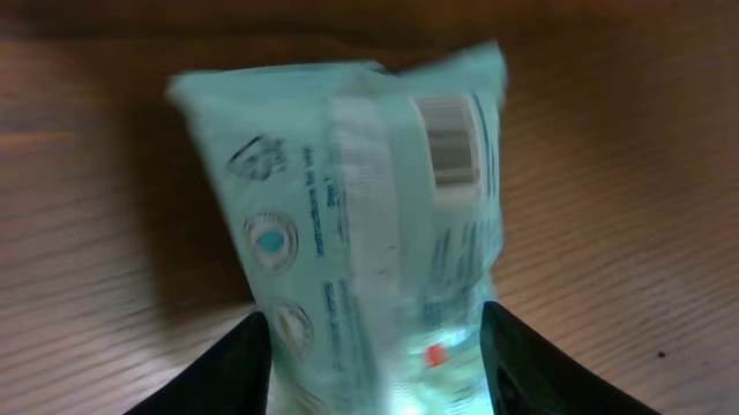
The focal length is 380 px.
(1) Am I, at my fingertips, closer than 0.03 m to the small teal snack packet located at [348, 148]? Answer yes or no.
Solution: no
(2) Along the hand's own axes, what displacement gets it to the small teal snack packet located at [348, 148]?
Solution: 0.004 m to the left, 0.048 m up, 0.008 m forward
